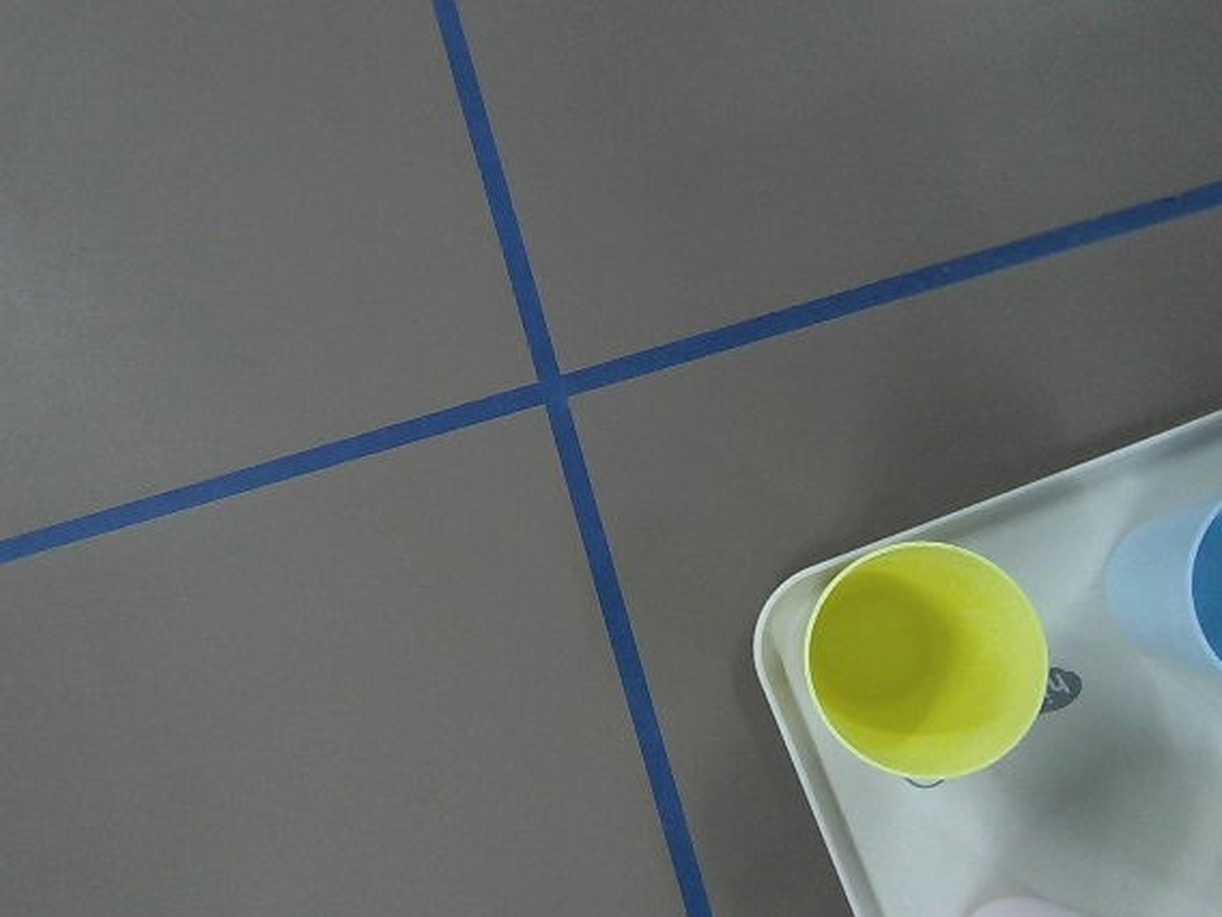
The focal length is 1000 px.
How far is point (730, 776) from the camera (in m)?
0.412
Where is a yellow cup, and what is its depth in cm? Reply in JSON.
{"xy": [928, 657], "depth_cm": 40.1}
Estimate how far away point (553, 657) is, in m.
0.423
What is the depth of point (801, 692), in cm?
40.9
